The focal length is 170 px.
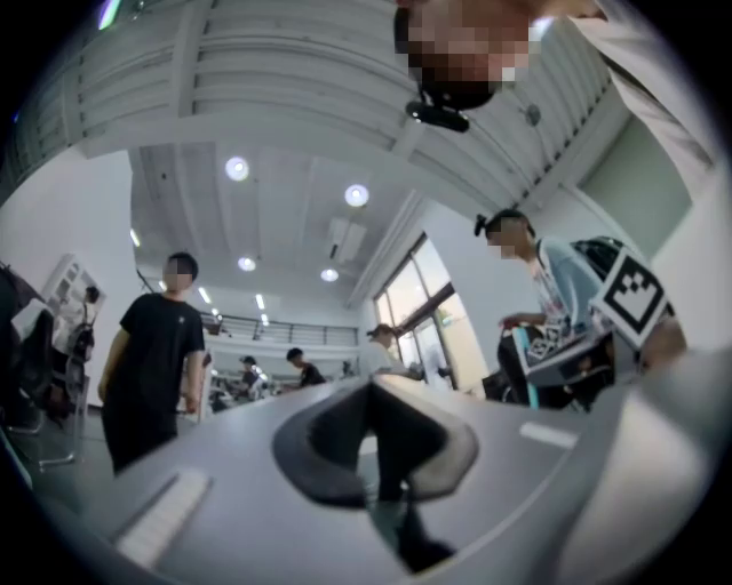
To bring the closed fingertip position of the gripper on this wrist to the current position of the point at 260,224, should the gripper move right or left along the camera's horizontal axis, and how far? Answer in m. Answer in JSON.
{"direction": "left", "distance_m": 3.634}

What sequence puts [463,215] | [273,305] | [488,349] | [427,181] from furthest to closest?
[273,305] > [488,349] > [463,215] > [427,181]

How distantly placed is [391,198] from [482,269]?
3500 mm

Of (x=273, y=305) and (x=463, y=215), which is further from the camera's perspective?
(x=273, y=305)

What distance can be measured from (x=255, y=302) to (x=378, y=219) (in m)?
5.561

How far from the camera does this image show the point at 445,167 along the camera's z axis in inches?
55.87

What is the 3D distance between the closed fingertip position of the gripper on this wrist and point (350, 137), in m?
1.517

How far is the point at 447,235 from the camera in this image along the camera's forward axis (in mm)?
3166

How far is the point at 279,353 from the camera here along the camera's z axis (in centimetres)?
510.4

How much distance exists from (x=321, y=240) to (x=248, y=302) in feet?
12.554

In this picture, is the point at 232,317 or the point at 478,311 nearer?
the point at 478,311

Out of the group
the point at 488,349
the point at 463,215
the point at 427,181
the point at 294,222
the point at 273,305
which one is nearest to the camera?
the point at 427,181

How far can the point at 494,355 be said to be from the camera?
2.036 m

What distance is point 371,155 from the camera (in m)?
1.118

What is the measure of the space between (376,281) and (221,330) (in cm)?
590.1

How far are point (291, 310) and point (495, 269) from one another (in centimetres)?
642.0

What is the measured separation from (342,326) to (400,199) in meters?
5.069

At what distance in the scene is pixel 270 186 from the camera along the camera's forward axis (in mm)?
4089

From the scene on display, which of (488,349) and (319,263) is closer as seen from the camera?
(488,349)

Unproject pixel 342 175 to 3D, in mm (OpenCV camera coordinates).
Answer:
(-690, -3215, 4107)

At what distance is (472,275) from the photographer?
2.570 m

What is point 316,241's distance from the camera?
5.870 meters

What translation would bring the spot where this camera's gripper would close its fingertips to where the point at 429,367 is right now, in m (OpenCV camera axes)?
(1.394, 1.645, 3.492)

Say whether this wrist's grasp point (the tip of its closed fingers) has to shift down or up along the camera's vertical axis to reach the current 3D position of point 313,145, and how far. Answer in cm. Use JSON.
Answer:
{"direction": "up", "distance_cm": 112.4}

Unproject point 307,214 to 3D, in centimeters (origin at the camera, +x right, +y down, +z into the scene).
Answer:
(-192.9, -251.1, 499.5)

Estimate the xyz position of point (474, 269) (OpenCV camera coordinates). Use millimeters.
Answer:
(1754, -397, 2557)

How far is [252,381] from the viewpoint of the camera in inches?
95.08
